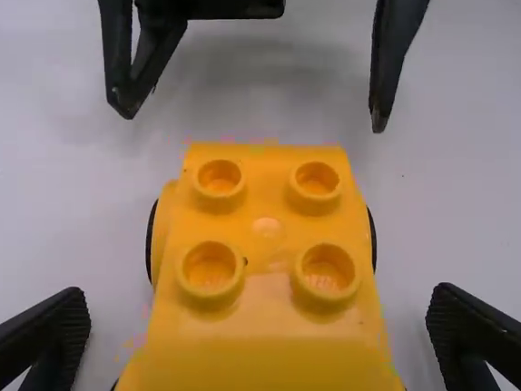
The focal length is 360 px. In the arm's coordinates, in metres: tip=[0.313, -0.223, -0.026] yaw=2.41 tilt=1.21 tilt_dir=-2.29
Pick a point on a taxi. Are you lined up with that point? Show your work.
Taxi: at (263, 228)
Spot straight below the gripper: (259, 305)
Offset right in the image ≈ 0.002 m
Offset up in the image ≈ 0.005 m
Image right, in the arm's axes = (cos(yaw), sin(yaw)) = (cos(2.41), sin(2.41)) = (-0.744, 0.668)
Image up, in the arm's axes = (-sin(yaw), cos(yaw)) = (-0.668, -0.744)
Move = offset right · image right + offset up · image up = 0.002 · (-0.744, 0.668) + 0.005 · (-0.668, -0.744) = (-0.005, -0.002) m
New position = tip + move = (0.313, -0.223) + (-0.005, -0.002) = (0.308, -0.225) m
Distance to move = √((-0.005)² + (-0.002)²) = 0.005 m
Lined up (within 0.02 m)? 0.005 < 0.02, so yes
